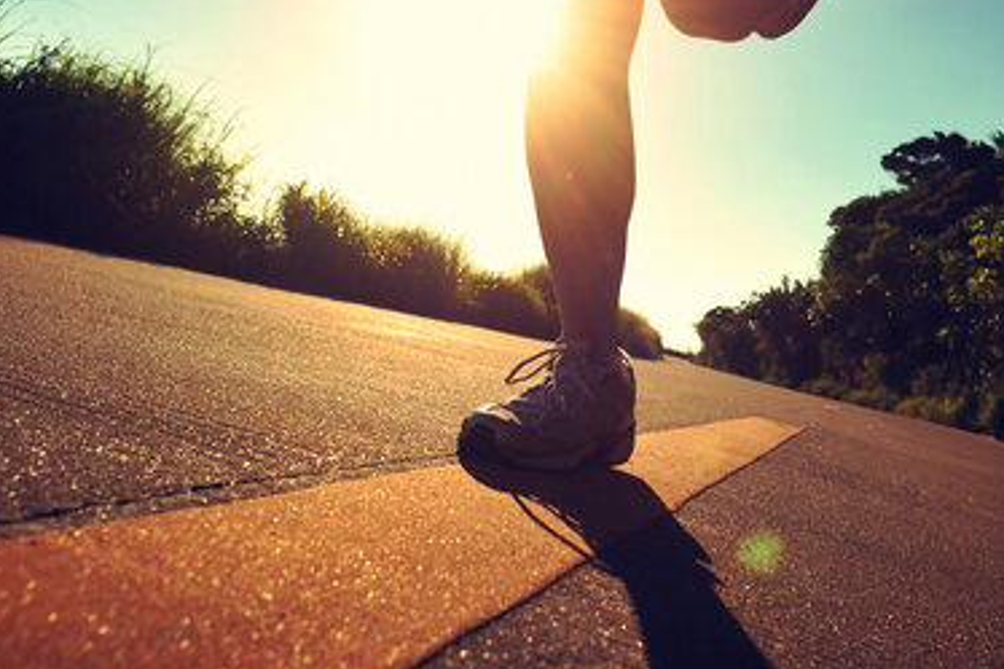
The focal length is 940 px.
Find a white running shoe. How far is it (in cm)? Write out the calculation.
Location: (559, 412)
Opposite edges: (457, 447), (634, 388)
Apparent span = sqrt((634 - 457)^2 + (447 - 388)^2) = 187 px
Real span: about 17.9 cm
Distance = focal length * real span / apparent span = 940 * 17.9 / 187 = 90.0 cm
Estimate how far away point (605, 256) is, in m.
0.961
